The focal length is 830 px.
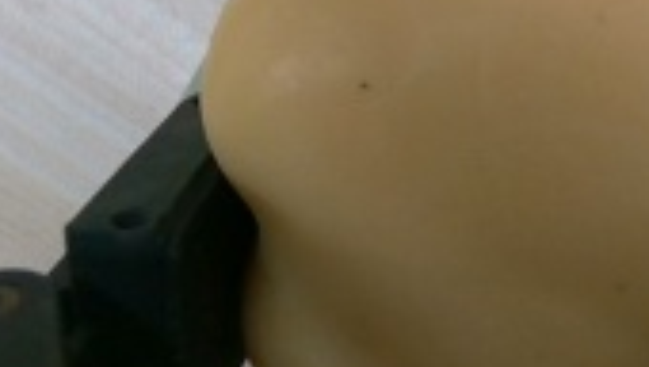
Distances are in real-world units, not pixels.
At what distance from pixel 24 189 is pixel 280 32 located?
9.7cm

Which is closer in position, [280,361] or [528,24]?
[528,24]

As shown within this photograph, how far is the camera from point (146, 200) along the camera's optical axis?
7.2 cm

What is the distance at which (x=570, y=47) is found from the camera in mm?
60

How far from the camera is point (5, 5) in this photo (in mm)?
142

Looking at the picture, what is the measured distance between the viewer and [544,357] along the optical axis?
7.1cm

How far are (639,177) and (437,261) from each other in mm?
18

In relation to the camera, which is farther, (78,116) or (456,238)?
(78,116)

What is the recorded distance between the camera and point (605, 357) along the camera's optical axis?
0.227 feet

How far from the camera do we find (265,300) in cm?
8.2

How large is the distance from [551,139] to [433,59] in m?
0.011

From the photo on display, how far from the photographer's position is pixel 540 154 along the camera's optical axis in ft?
0.209

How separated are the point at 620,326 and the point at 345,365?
25mm

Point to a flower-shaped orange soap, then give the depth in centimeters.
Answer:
(551, 170), 6.4 centimeters

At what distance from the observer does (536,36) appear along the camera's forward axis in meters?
0.061

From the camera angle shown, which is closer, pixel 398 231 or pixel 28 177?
pixel 398 231

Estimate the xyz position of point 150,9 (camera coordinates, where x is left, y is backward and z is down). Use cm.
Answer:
(2.7, -13.7, -2.8)

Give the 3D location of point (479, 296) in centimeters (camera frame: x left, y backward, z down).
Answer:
(-1.3, -7.0, 0.9)
